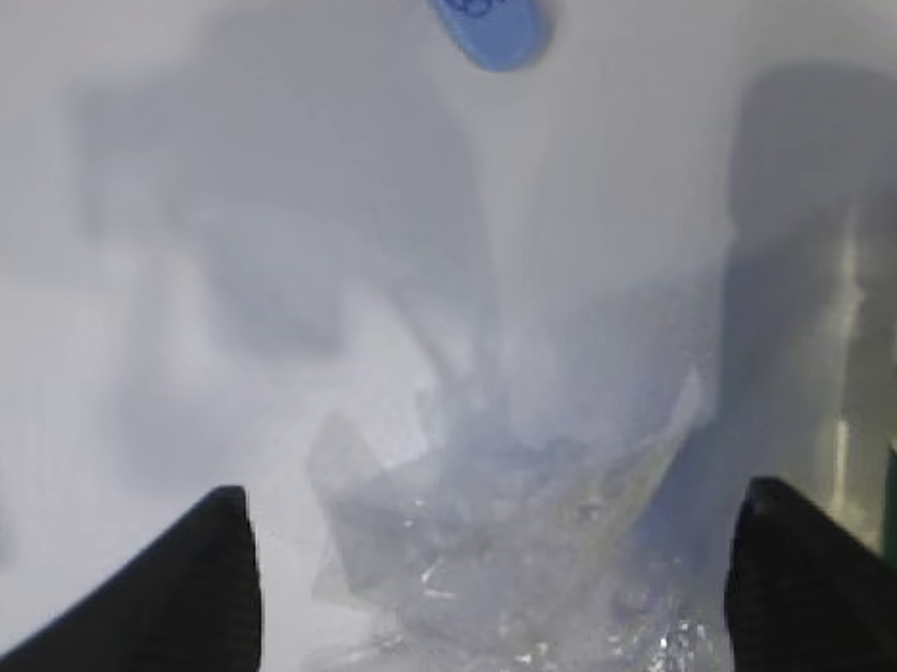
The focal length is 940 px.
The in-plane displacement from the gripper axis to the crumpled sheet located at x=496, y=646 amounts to 0.002 m to the right and 0.064 m down.
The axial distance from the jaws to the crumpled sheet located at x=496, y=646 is 0.043 m.
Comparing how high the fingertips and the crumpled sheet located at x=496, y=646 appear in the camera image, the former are higher.
